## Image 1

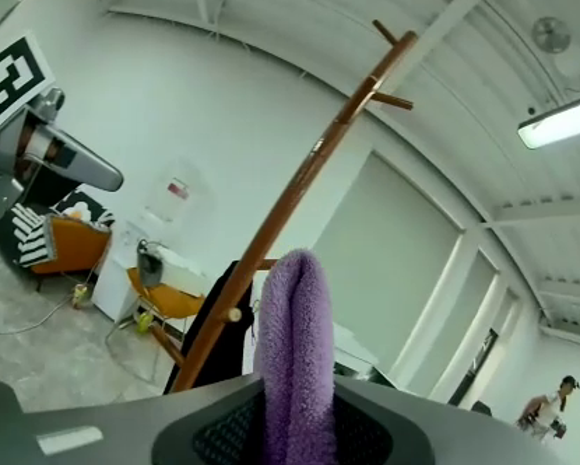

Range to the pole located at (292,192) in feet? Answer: 1.1
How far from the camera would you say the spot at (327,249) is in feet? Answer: 5.9
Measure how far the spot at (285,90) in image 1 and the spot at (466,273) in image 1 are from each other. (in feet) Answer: 8.7
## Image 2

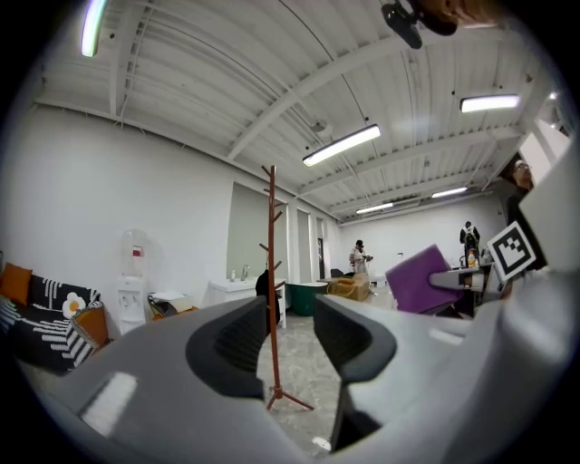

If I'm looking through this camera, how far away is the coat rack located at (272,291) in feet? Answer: 2.3
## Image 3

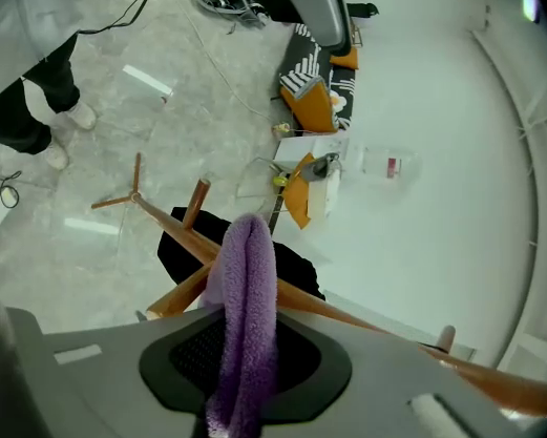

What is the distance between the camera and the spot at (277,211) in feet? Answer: 5.8
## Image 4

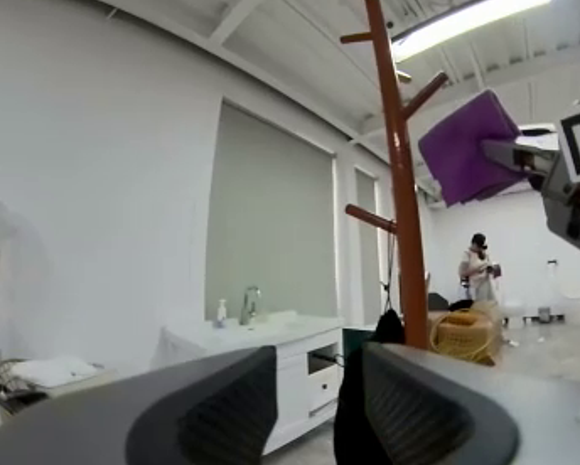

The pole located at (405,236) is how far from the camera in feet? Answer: 1.0
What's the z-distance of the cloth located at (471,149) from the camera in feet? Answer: 0.9
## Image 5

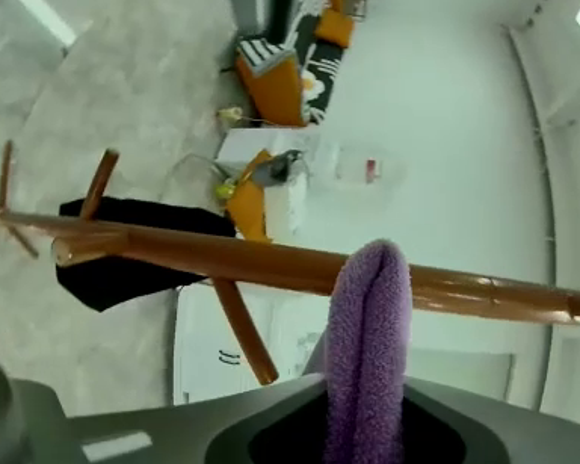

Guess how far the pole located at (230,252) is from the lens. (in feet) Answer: 0.6
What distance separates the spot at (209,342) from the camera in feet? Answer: 3.7
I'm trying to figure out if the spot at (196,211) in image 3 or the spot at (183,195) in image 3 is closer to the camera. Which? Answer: spot at (196,211) in image 3
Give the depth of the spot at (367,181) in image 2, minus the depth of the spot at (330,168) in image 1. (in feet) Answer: 3.6
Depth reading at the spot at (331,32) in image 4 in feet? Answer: 5.1
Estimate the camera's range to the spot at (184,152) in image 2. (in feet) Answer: 5.0
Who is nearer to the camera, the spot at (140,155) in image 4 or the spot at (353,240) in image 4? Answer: spot at (140,155) in image 4
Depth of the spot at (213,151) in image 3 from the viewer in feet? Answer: 3.4
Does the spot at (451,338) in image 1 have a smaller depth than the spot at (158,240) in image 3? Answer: No
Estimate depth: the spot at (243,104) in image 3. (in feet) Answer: 3.7
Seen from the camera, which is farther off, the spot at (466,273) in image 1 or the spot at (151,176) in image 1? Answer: spot at (466,273) in image 1
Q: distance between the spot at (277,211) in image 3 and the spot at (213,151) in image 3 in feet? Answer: 3.1
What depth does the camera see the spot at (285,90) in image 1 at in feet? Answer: 6.1
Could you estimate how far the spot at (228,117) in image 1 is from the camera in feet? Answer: 5.8
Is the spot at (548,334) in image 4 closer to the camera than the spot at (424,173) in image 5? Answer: No
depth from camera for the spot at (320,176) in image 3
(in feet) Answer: 3.4
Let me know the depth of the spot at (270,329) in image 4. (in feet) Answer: 4.7
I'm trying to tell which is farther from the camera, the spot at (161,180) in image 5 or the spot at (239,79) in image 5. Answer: spot at (239,79) in image 5
